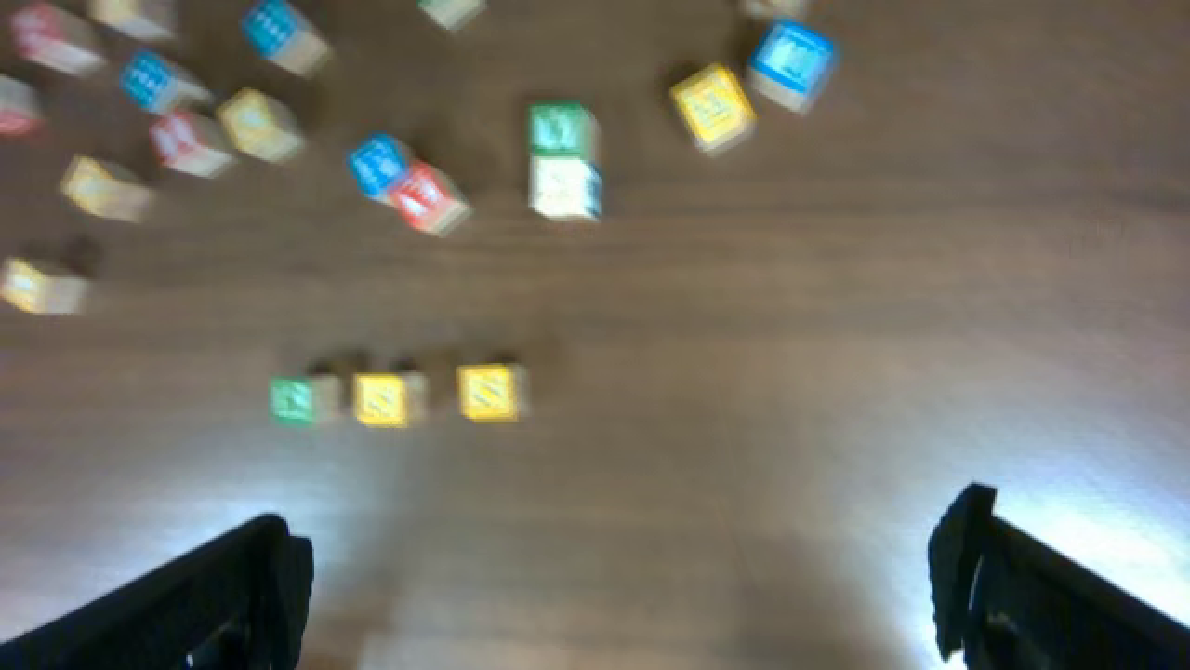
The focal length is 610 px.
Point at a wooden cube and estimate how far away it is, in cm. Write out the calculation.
Pixel: (716, 112)
Edges: (687, 124), (743, 94)
Span in the image = √((743 - 687)² + (124 - 94)²) = 64 px
Physical span ≈ 3.4 cm
Depth = focal length × physical span / span in the image = 610 × 3.4 / 64 = 32.4 cm
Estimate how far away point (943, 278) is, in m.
0.34
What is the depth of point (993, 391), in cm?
33.9
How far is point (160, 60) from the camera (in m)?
0.41
